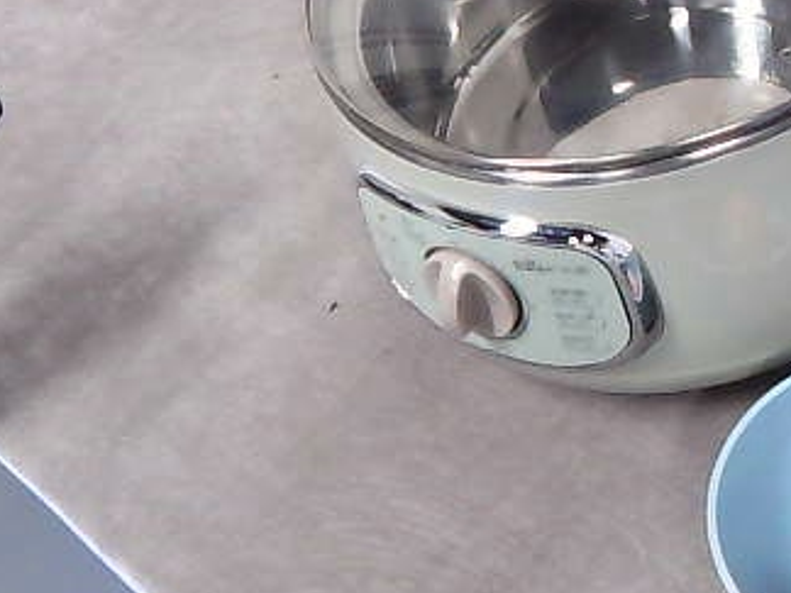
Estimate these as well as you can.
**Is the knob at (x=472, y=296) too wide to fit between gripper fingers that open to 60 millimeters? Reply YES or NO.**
NO

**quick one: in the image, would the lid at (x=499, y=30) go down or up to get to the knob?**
down

